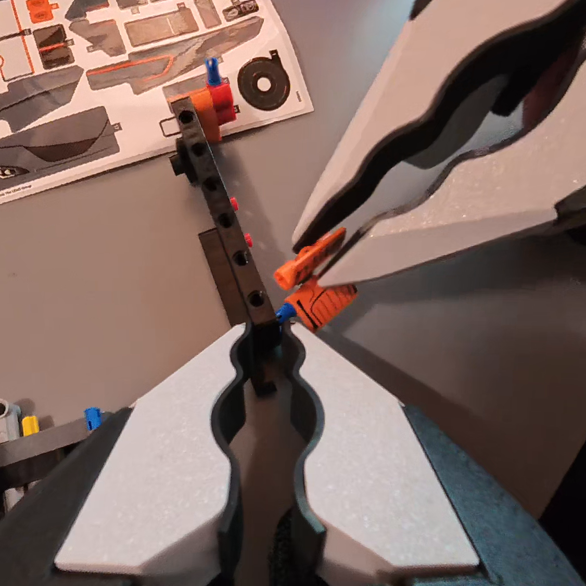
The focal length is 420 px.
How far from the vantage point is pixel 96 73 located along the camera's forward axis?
0.684ft

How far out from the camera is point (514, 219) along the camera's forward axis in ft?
0.368

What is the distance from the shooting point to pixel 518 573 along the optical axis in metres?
0.057

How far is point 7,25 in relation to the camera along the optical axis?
0.216 m

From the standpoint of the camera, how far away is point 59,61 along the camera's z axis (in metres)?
0.209

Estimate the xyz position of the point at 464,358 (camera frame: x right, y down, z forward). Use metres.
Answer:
(0.066, 0.028, 0.164)

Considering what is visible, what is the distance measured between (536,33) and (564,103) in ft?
0.063

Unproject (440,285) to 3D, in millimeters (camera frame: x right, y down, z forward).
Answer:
(59, 0, 178)

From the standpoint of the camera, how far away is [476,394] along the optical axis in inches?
6.22

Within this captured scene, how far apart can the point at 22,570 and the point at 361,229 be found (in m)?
0.111

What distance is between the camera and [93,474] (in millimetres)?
71

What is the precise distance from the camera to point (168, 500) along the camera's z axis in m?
0.066

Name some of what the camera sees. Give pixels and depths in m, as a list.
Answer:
- long black holed beam [221, 216]: 0.158 m
- blue pin [284, 313]: 0.143 m
- sticker sheet [105, 31]: 0.219 m
